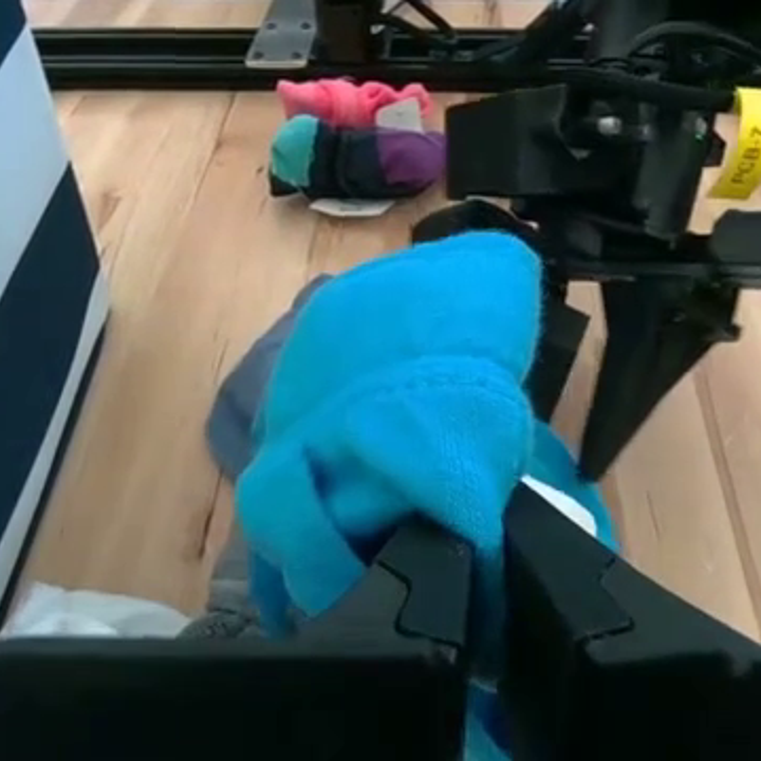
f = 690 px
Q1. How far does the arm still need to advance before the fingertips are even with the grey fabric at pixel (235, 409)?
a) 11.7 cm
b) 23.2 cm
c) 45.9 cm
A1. b) 23.2 cm

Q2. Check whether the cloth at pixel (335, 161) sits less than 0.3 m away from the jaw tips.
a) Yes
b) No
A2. b) No

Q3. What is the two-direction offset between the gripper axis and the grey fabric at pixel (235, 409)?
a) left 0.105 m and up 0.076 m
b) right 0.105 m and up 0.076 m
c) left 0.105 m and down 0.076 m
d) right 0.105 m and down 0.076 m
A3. c) left 0.105 m and down 0.076 m

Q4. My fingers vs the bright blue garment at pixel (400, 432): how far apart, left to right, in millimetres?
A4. left 12 mm

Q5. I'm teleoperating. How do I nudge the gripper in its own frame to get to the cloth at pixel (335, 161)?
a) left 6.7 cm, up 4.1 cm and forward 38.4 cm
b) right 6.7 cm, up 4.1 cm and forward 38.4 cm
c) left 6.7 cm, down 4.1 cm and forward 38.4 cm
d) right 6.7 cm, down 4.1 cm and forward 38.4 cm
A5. a) left 6.7 cm, up 4.1 cm and forward 38.4 cm

